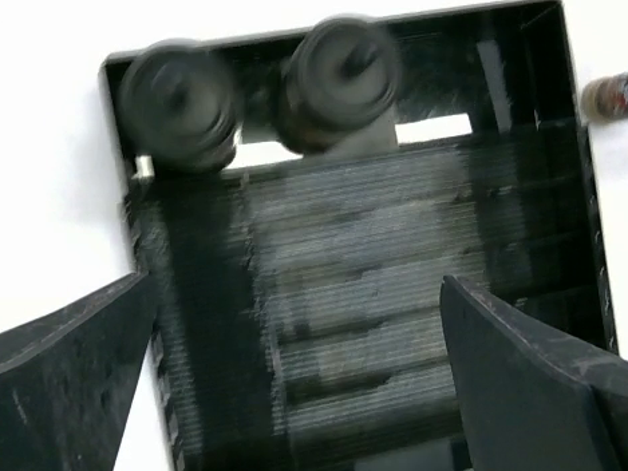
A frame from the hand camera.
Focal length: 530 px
Less than 20 inches from the camera: is that where the point at (x=484, y=107) is? True or false? -> true
Which one is more distant from the lens: the point at (x=168, y=117) or the point at (x=173, y=245)? Reply in plain English. -> Comparing how far the point at (x=168, y=117) and the point at (x=173, y=245) are from the camera, the farther is the point at (x=173, y=245).
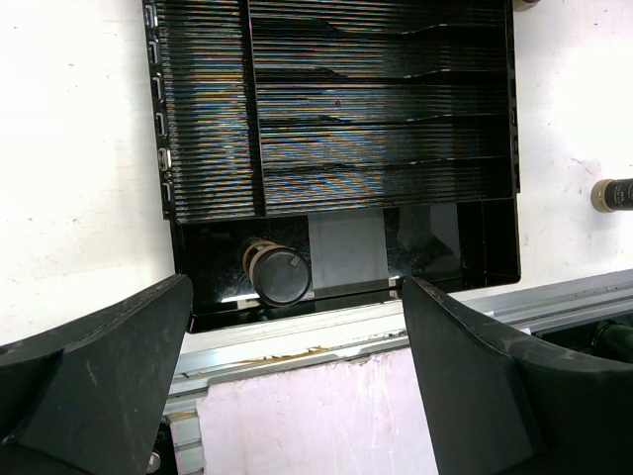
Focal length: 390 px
Less than 20 inches from the camera: is that where the point at (x=253, y=58) is? True or false? -> true
Which one is more distant from the lens: the point at (x=408, y=295) or the point at (x=79, y=346)? Reply in plain English. -> Comparing how far the point at (x=408, y=295) and the point at (x=79, y=346) are from the camera, the farther is the point at (x=408, y=295).
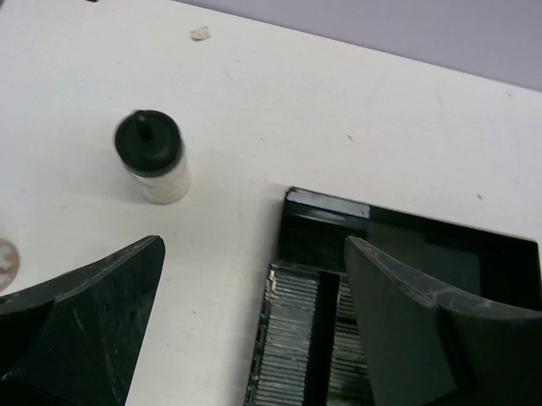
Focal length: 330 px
Less than 30 inches from the camera: is that where the point at (x=196, y=119) is? True or false? -> true
Which one is more distant from the lens: the point at (x=428, y=249) or the point at (x=426, y=291)? Reply in plain English. -> Comparing how far the point at (x=428, y=249) and the point at (x=426, y=291) are from the camera, the farther is the point at (x=428, y=249).
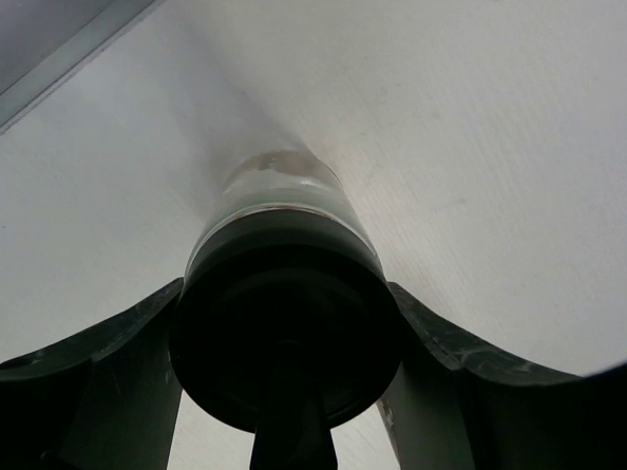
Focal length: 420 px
Less than 4 inches from the camera: is that where the point at (x=461, y=377) is? True or false? -> true
Which one is more distant from the lens: the point at (x=188, y=177) or the point at (x=577, y=280)? Reply in plain English. -> Comparing how far the point at (x=188, y=177) and the point at (x=577, y=280) are from the camera, the farther is the point at (x=577, y=280).
